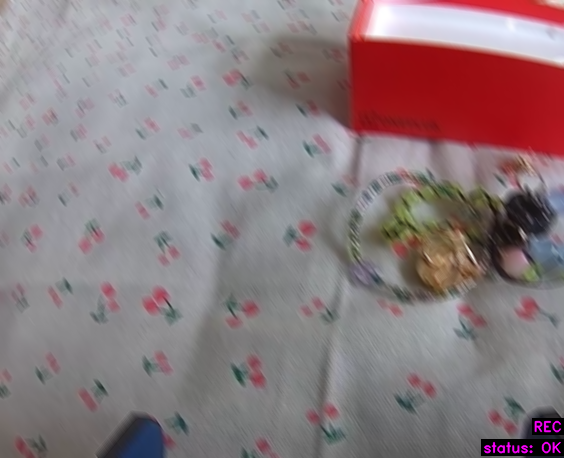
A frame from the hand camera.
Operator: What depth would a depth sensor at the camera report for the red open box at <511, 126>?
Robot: 19.0 cm
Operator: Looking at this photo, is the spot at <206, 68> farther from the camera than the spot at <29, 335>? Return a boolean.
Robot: true
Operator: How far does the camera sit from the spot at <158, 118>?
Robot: 25.4 cm
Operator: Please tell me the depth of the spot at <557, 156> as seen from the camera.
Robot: 19.3 cm
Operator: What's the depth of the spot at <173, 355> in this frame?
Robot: 15.8 cm
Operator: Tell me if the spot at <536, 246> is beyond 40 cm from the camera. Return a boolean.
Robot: false
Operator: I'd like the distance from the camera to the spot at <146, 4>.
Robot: 39.9 cm
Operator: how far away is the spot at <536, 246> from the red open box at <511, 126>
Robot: 6.8 cm
